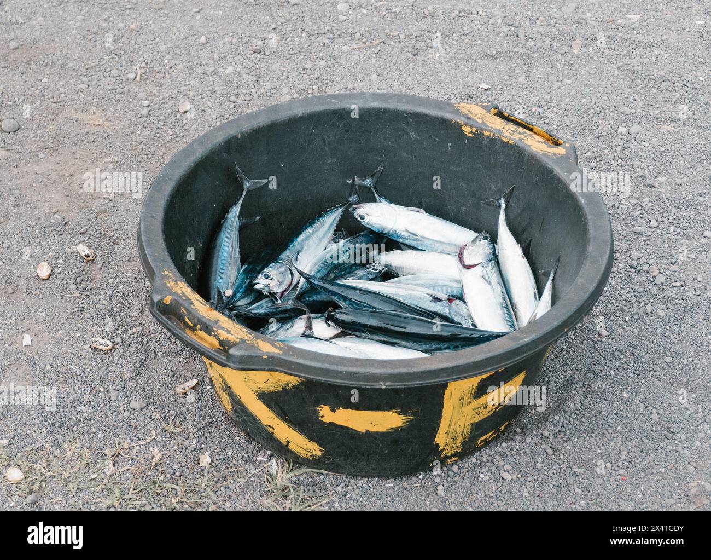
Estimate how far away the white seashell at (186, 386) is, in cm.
286.9
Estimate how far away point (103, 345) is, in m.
2.996
